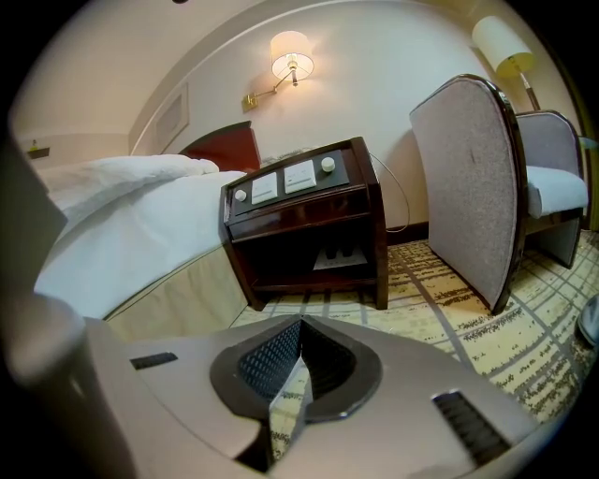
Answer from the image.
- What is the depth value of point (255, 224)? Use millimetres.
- The camera is 420 millimetres from point (255, 224).
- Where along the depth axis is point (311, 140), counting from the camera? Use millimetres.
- The camera is 730 millimetres from point (311, 140).
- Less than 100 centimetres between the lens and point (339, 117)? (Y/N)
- Y
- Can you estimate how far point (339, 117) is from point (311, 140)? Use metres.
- Around 0.220 metres.
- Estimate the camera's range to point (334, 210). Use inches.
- It's about 13.6 inches away.
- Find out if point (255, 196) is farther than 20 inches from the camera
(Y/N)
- N
